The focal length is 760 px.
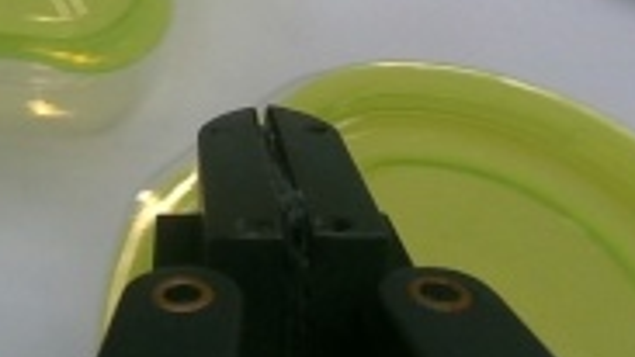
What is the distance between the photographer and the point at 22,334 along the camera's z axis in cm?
18.0

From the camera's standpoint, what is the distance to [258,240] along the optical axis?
0.079 m

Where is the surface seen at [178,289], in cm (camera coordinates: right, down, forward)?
(-1.4, 1.1, 7.3)

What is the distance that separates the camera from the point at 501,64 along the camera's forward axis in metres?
0.230

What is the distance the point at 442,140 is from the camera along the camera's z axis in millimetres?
177

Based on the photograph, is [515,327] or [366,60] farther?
[366,60]

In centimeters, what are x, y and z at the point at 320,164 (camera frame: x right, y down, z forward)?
(0.0, -0.2, 9.4)

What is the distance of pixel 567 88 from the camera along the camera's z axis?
0.227 metres

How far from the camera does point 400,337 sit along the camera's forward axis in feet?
0.224

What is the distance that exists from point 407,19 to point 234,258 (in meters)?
0.172

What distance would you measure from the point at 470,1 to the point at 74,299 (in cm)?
14.9

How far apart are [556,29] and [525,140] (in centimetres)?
7.8

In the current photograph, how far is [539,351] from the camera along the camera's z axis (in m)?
0.067

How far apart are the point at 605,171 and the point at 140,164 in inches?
4.50

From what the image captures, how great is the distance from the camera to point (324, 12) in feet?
0.775

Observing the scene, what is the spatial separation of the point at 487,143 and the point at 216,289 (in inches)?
4.54

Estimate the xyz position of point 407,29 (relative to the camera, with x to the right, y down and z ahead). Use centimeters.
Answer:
(2.7, -4.6, 23.5)

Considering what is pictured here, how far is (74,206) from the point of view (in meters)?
0.198

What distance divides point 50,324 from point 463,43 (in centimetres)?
14.3
